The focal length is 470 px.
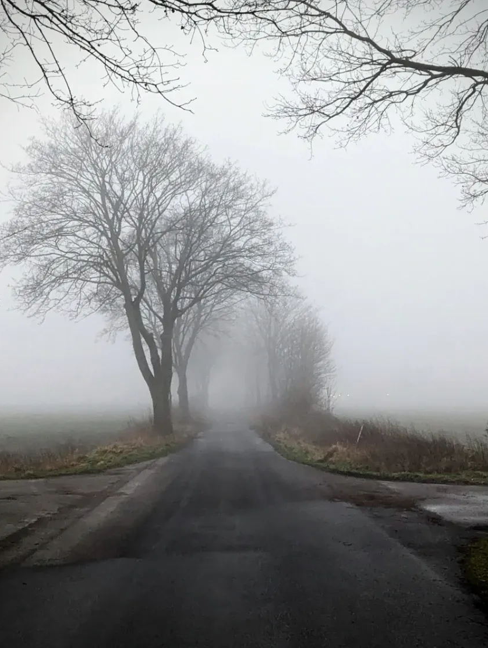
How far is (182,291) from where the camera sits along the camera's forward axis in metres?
22.4

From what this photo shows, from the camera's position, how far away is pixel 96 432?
28.2 m

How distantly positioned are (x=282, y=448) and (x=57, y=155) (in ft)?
45.9

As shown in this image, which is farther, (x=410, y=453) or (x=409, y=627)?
(x=410, y=453)

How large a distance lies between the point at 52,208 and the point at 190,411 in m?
21.4

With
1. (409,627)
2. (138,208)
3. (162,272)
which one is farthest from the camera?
(162,272)

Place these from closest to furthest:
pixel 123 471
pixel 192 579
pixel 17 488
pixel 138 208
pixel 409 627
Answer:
pixel 409 627 → pixel 192 579 → pixel 17 488 → pixel 123 471 → pixel 138 208

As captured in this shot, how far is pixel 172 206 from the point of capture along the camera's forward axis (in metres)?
21.0

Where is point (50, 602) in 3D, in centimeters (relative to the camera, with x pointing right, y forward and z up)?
(-167, 389, -240)

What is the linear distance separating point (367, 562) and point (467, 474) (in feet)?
23.3

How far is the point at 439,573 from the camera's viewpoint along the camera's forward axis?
14.5 ft

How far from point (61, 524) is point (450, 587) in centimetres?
491

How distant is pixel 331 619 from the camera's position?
11.7ft

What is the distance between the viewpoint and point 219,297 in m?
27.5

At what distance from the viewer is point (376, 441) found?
14.3m

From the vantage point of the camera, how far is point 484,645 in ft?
10.3

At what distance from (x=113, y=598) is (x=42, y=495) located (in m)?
4.89

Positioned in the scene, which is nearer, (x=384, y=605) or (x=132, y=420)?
(x=384, y=605)

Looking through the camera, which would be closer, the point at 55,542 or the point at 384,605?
the point at 384,605

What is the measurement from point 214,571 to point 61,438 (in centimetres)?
2444

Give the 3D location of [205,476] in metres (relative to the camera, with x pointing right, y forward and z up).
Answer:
(-0.90, 10.79, -3.58)

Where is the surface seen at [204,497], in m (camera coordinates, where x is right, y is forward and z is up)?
(-0.73, 8.39, -3.17)

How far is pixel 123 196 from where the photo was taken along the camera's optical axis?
1952 cm
